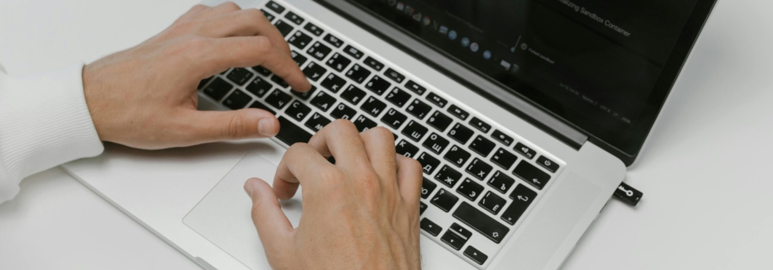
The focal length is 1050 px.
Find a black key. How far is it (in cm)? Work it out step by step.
Location: (481, 222)
Opposite edges: (457, 207), (504, 236)
Size in pixels = √((504 - 457)² + (236 - 207)²) = 55 px
Real size ≈ 3.7 cm
Distance = focal length · real size / size in pixels = 1050 · 3.7 / 55 = 70.6 cm
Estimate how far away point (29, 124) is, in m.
0.713
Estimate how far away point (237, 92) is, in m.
0.776
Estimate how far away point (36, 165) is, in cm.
72.0
